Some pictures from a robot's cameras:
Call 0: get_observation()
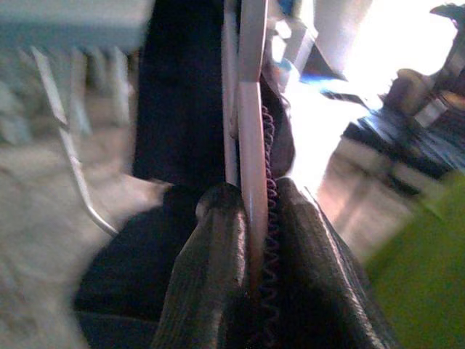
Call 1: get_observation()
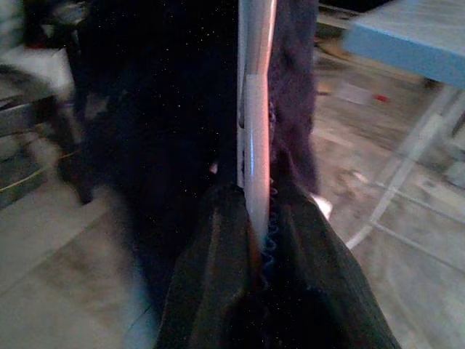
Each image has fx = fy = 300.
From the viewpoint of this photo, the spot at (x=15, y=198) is 1031 millimeters away.
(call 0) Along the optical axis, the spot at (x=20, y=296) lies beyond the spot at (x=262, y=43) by 704 millimeters.
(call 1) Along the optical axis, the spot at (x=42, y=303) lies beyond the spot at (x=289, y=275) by 744 millimeters.
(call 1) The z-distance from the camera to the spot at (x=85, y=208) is 1026 millimeters.
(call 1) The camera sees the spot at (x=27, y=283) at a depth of 833 millimeters.
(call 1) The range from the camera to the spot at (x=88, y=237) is 941 millimeters.
